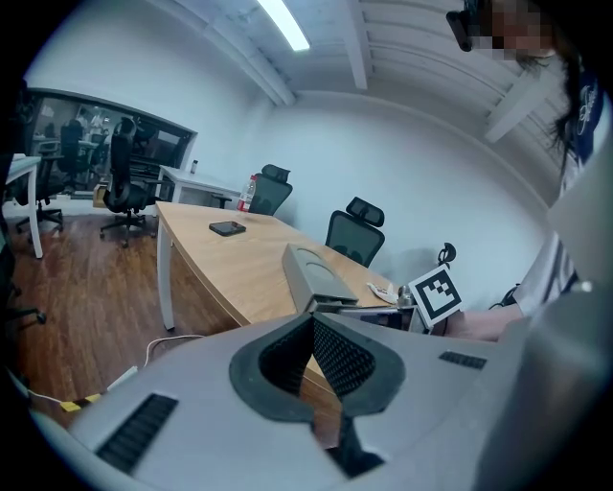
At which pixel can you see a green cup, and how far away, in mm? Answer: not in frame
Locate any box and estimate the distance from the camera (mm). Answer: (308, 271), 320 mm
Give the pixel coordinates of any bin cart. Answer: bin cart not visible
